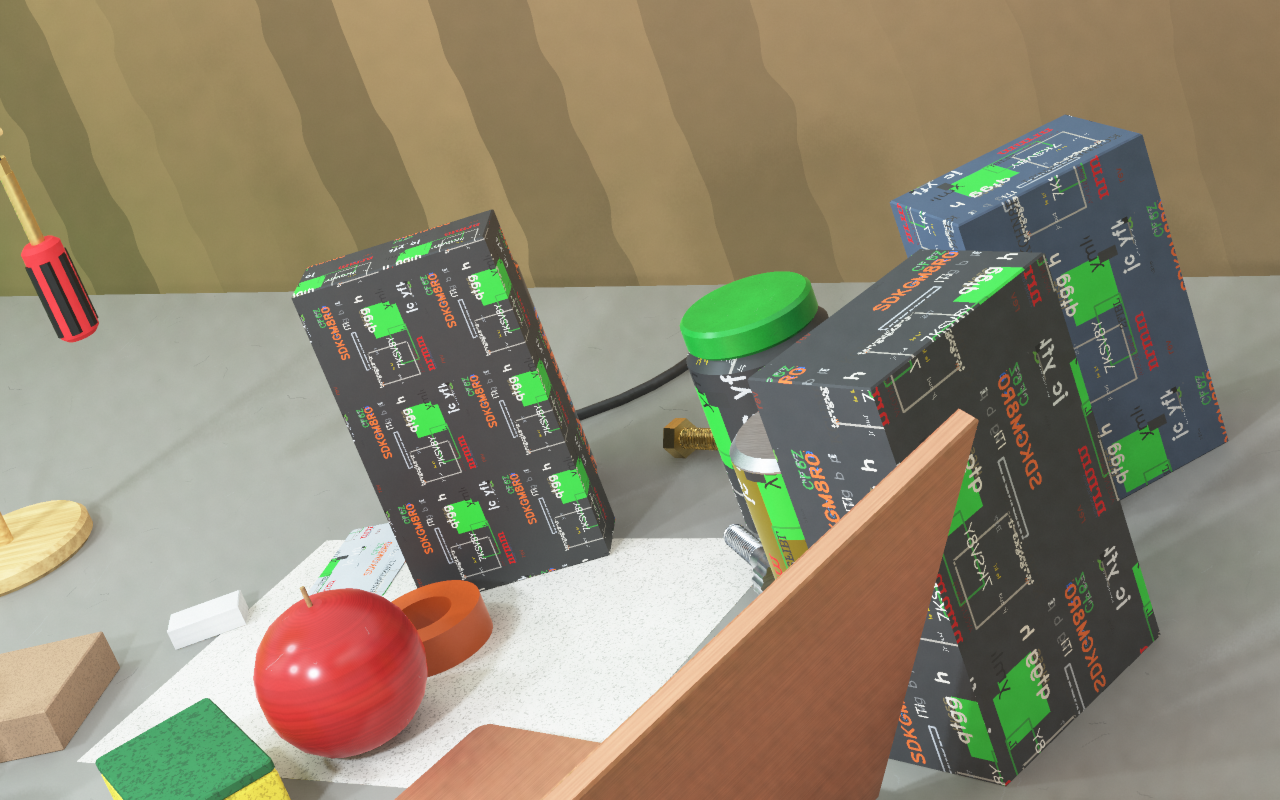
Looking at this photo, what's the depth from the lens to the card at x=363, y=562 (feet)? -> 4.4 ft
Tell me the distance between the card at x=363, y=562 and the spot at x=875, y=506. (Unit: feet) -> 2.0 ft
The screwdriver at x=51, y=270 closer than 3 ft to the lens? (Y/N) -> N
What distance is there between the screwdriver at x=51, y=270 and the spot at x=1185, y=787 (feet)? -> 2.5 ft
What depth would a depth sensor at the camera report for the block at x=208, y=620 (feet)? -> 4.3 ft
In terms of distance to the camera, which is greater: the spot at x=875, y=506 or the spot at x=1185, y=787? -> The spot at x=1185, y=787
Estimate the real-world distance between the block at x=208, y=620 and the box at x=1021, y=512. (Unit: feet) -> 1.8 ft
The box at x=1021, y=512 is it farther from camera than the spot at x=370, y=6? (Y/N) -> N
